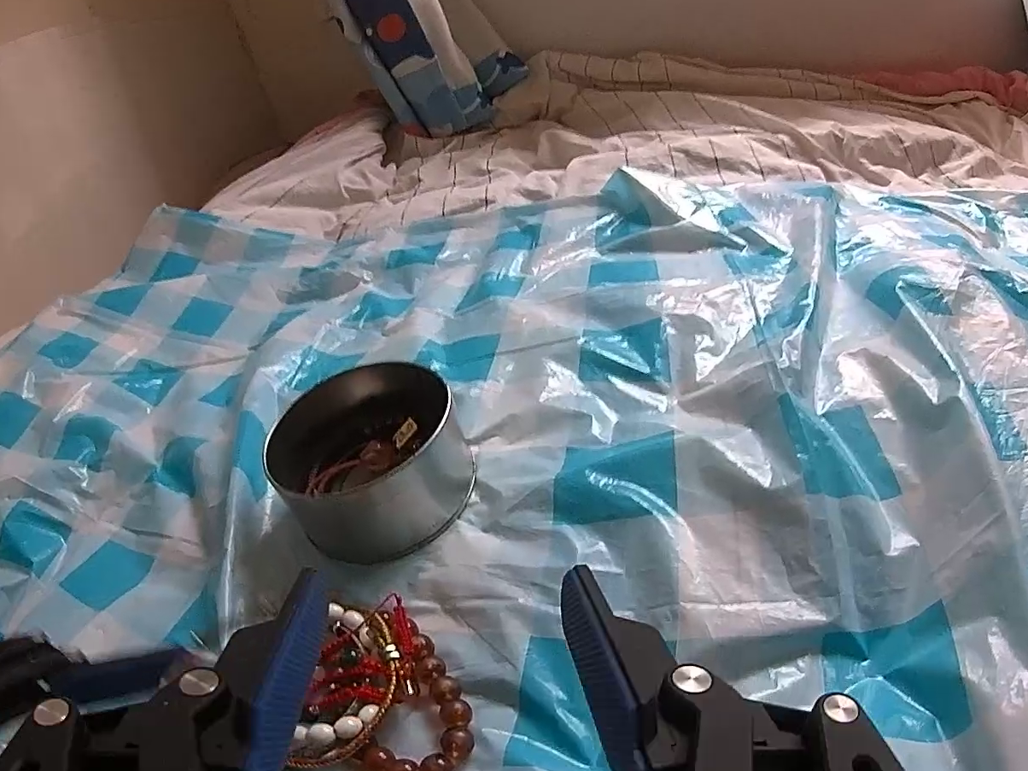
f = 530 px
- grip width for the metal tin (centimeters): 8.6
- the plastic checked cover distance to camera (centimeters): 19.0
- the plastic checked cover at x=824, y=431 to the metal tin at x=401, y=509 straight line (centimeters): 19.5
